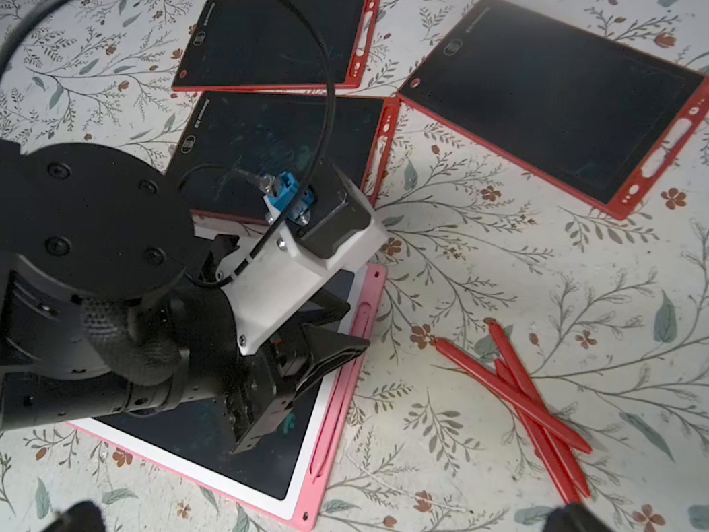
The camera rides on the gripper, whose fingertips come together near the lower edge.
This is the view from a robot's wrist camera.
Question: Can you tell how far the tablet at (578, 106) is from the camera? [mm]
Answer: 380 mm.

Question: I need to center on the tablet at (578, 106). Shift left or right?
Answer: Right.

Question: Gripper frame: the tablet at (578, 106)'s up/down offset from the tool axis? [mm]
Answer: 34 mm up.

